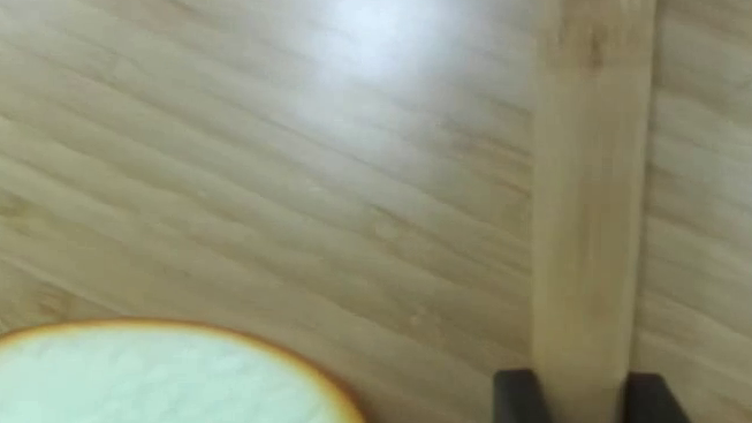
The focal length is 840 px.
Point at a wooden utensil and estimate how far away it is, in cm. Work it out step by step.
Pixel: (593, 163)
Endpoints: (531, 215), (643, 220)
Size in pixels = √((643 − 531)² + (220 − 215)²) = 112 px
True size ≈ 2.1 cm
Distance from the camera = focal length × true size / size in pixels = 840 × 2.1 / 112 = 15.8 cm
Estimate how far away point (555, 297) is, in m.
0.16
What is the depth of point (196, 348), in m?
0.18
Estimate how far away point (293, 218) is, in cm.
18.9
